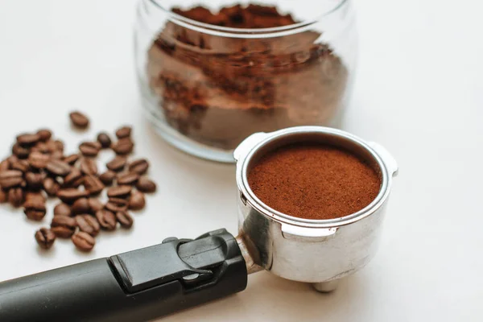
What's the physical length of the roasted coffee bean at 71,195?
Answer: 1.2 cm
To pick up the ground coffee in jar at 243,76, how wide is it across?
Answer: 8.1 cm
Estimate the real-world distance between the roasted coffee bean at 71,195 and the ground coffee in jar at 243,76.
Answer: 8.3 cm
